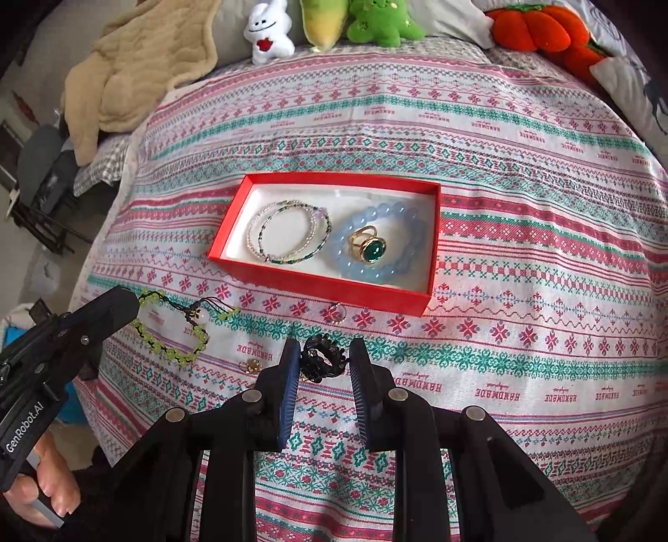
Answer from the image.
Point (136,311) or point (396,199), farther from camera?
Point (396,199)

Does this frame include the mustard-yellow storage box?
Nope

Find a patterned bedspread and give the pixel.
(521,138)

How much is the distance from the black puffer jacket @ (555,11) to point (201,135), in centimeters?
I can't spot any black puffer jacket.

Say the depth of point (487,105). Give it in centimeters.
23.5 centimetres

